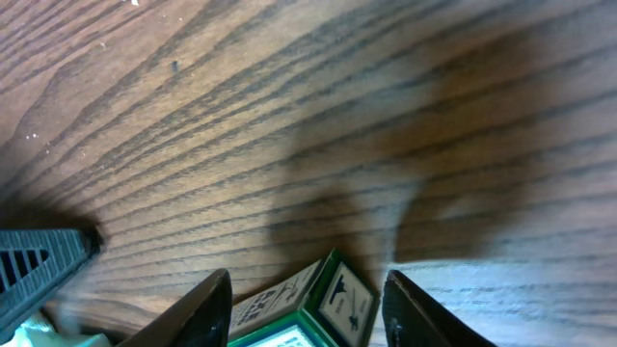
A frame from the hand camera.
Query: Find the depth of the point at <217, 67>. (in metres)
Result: 0.104 m.
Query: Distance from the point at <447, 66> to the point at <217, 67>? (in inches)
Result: 2.8 in.
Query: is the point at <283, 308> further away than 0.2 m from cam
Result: No.
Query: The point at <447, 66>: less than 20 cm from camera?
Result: Yes.
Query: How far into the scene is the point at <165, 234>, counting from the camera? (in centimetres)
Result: 14.5 cm.
